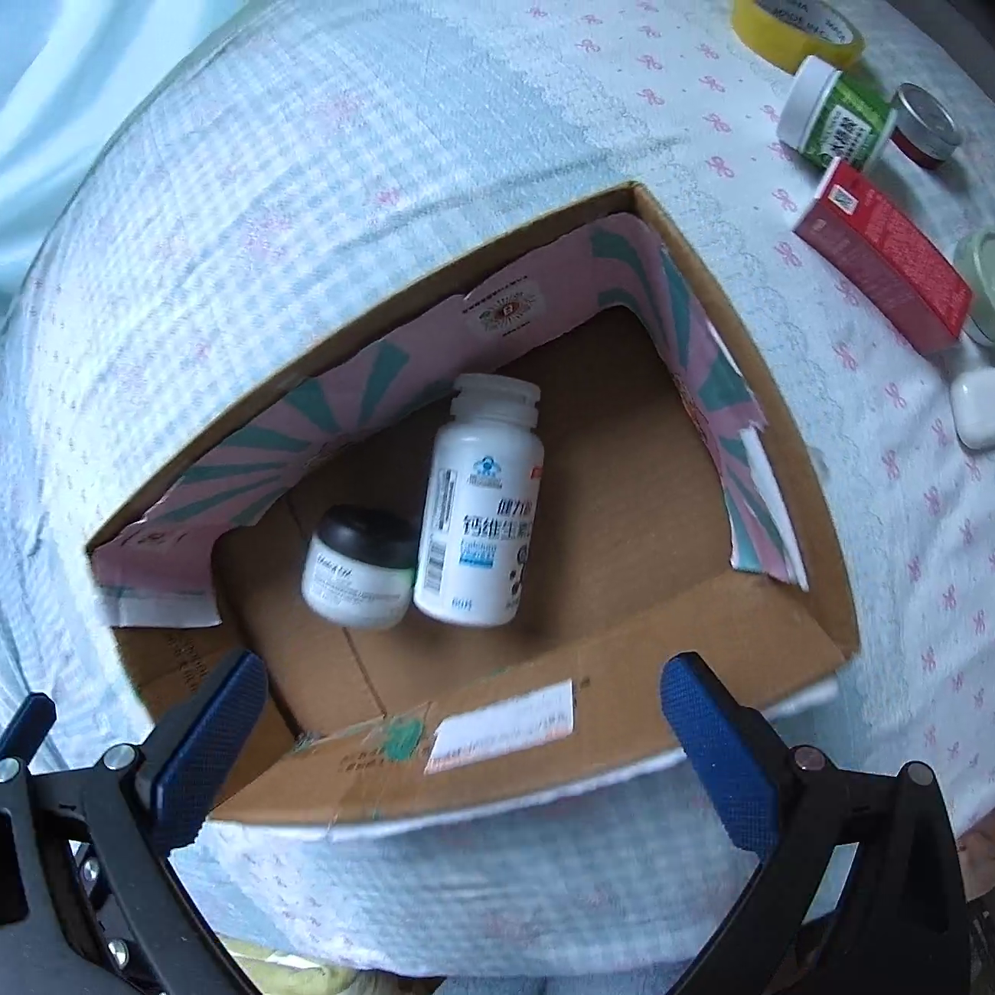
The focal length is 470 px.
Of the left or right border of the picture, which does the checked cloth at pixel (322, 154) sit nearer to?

Left

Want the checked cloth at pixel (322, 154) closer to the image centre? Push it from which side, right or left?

Left

